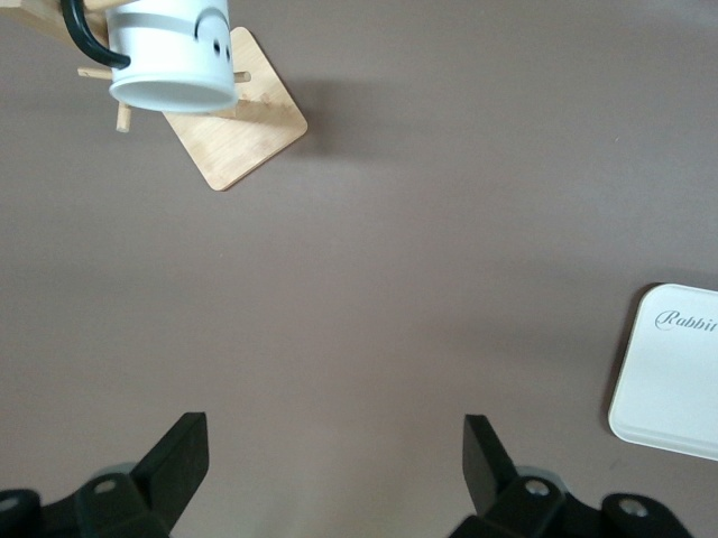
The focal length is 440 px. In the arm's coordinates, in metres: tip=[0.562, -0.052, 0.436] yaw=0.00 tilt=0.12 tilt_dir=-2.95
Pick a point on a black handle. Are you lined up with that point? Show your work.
Black handle: at (118, 61)
Spot straight below the gripper: (394, 282)
Offset right in the picture ≈ -0.169 m
Offset up in the picture ≈ 0.194 m
Picture right, in the arm's axes = (cos(yaw), sin(yaw)) = (cos(0.00), sin(0.00)) = (1.000, 0.000)
Picture up, in the arm's axes = (-sin(yaw), cos(yaw)) = (0.000, 1.000)
Move = offset right * picture right + offset up * picture up = -0.169 * (1.000, 0.000) + 0.194 * (0.000, 1.000) = (-0.169, 0.194) m
New position = tip + move = (0.562, -0.052) + (-0.169, 0.194) = (0.393, 0.142) m
Length of the move = sqrt((-0.169)^2 + 0.194^2) = 0.257 m
Lined up (within 0.02 m)? 0.257 >= 0.02, so no
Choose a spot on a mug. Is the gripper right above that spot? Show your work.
Mug: at (168, 55)
Spot straight below the gripper: (394, 282)
Offset right in the picture ≈ -0.138 m
Offset up in the picture ≈ 0.200 m
Picture right, in the arm's axes = (cos(yaw), sin(yaw)) = (cos(0.00), sin(0.00)) = (1.000, 0.000)
Picture up, in the arm's axes = (-sin(yaw), cos(yaw)) = (0.000, 1.000)
Move = offset right * picture right + offset up * picture up = -0.138 * (1.000, 0.000) + 0.200 * (0.000, 1.000) = (-0.138, 0.200) m
New position = tip + move = (0.562, -0.052) + (-0.138, 0.200) = (0.424, 0.148) m
Length of the move = sqrt((-0.138)^2 + 0.200^2) = 0.243 m
Lined up (within 0.02 m)? 0.243 >= 0.02, so no
